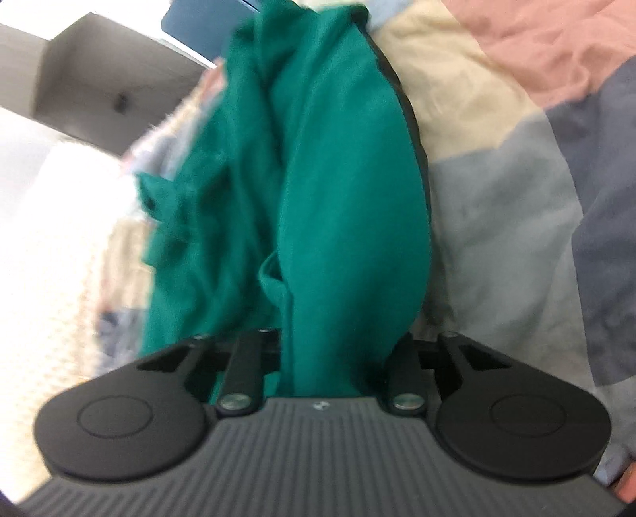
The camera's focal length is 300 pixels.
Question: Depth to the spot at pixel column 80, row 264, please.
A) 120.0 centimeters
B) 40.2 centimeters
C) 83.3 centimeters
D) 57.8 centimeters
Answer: C) 83.3 centimeters

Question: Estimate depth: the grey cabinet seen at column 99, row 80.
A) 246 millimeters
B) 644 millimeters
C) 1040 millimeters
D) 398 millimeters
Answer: C) 1040 millimeters

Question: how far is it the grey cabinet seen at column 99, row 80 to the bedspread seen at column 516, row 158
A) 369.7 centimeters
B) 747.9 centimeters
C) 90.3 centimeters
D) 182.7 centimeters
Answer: D) 182.7 centimeters

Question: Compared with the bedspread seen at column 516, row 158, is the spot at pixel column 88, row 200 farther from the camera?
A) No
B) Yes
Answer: B) Yes

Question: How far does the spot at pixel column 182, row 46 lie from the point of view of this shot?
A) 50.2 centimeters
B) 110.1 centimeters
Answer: B) 110.1 centimeters

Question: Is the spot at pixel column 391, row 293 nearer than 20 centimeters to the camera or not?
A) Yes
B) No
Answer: A) Yes

